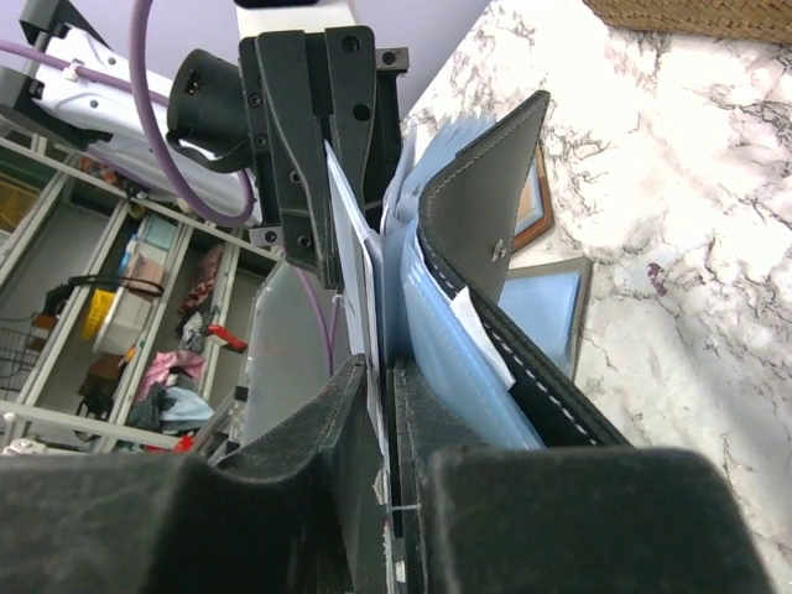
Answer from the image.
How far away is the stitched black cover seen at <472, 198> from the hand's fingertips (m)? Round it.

0.06

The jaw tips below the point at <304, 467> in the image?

no

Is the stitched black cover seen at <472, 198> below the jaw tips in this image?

no

